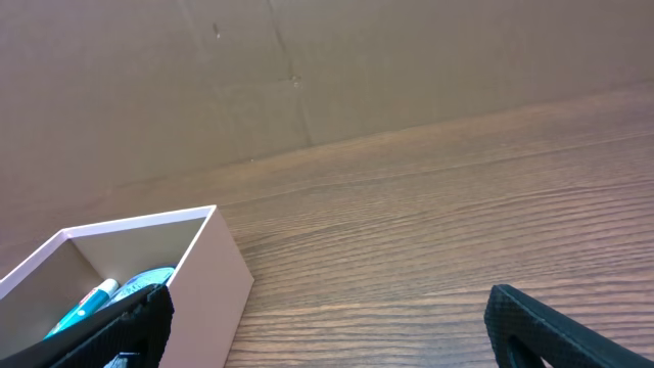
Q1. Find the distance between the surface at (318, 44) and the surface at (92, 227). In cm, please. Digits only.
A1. 41.4

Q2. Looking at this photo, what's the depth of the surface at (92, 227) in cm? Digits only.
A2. 35.1

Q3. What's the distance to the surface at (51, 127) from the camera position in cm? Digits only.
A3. 64.8

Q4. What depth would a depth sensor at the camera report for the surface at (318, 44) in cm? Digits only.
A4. 54.8

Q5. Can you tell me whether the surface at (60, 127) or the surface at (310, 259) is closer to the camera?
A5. surface at (310, 259)

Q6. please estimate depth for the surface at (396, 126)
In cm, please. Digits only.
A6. 61.4

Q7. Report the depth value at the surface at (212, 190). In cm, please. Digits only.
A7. 58.9

